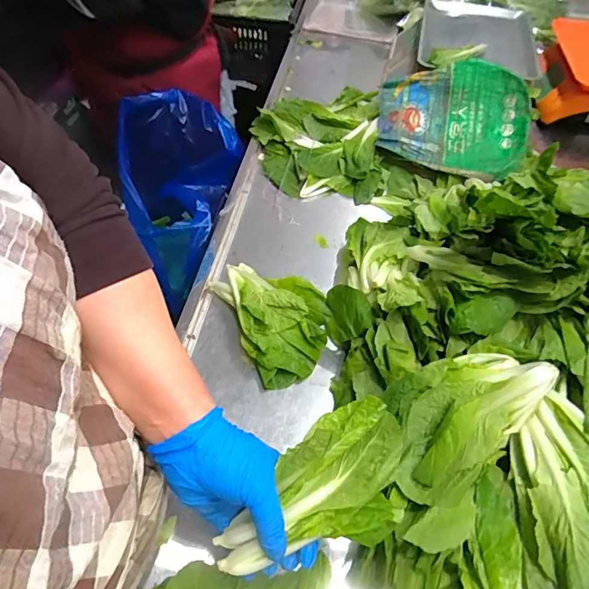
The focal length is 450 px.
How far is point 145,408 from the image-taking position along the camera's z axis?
0.35 meters

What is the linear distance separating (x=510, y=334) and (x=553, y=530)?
20.3 cm

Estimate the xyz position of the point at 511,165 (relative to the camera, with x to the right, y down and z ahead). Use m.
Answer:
(0.399, -0.238, 0.825)

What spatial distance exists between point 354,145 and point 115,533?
0.74 meters

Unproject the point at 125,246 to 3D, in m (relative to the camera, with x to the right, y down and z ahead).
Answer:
(-0.135, -0.038, 0.358)

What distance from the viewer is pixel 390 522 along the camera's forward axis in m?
0.38

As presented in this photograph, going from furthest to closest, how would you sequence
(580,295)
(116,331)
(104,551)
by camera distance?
(580,295) → (116,331) → (104,551)

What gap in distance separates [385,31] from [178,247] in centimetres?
88.8

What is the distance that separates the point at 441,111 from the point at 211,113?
0.45m

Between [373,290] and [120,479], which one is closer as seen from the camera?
[120,479]

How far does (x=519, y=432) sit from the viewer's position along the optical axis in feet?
1.47

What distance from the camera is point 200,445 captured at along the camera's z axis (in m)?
0.34

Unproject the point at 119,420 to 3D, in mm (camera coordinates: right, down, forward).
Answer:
(-126, 91, 325)

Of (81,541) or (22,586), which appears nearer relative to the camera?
(22,586)

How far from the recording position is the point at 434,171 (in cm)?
83.8

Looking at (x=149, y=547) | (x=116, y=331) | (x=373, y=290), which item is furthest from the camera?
(x=373, y=290)

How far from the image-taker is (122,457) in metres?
0.30

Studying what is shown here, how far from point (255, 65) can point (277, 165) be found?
64.6 cm

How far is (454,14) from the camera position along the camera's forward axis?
107.2cm

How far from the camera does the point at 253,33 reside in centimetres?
125.6

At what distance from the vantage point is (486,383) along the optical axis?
479mm

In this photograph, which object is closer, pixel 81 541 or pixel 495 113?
pixel 81 541
